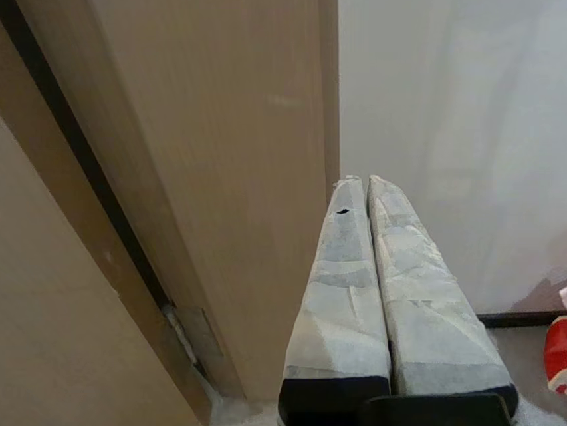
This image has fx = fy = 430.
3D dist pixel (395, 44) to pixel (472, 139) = 7.5 inches.
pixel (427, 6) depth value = 18.8 inches.
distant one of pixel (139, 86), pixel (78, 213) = Pixel (78, 213).
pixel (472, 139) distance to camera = 23.6 inches.
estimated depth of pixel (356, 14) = 19.2 inches.
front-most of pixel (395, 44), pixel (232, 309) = Pixel (395, 44).
